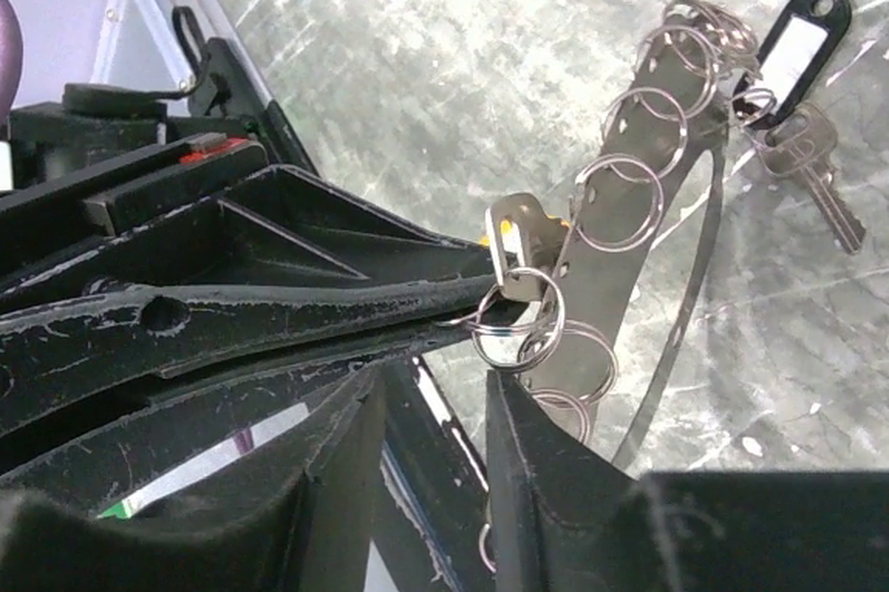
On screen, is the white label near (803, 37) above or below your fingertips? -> above
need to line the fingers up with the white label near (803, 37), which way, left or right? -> right
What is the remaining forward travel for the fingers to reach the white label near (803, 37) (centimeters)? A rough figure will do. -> 13
